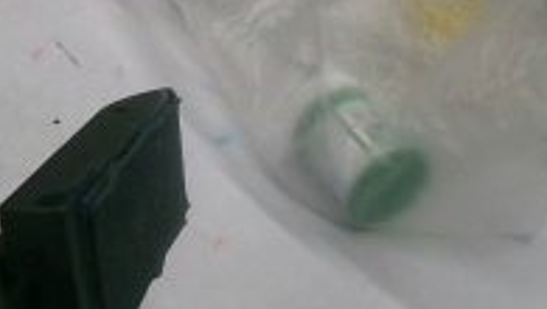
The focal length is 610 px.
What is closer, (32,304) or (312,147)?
(32,304)

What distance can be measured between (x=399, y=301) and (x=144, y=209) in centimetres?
15.0

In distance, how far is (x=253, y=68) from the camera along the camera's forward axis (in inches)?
10.42

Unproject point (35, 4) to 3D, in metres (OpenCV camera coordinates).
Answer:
(-0.119, -0.076, 0.317)

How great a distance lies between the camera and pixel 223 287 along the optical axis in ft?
0.675

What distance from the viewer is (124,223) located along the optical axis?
8.1 cm

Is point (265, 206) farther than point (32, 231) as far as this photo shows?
Yes

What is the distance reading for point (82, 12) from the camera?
1.057 ft

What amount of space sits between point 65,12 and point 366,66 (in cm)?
16.9

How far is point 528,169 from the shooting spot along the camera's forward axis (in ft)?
0.737

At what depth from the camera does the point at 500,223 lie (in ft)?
0.809

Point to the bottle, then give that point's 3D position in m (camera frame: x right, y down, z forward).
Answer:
[357, 150], at (0.031, -0.002, 0.219)

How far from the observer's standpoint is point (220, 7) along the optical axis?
28.9 cm

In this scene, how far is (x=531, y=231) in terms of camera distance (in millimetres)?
254

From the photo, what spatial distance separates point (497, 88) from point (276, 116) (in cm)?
8.8

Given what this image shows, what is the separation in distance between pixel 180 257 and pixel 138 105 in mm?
124

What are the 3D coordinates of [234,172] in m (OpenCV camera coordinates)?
(-0.015, 0.007, 0.251)

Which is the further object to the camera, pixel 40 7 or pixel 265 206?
pixel 40 7
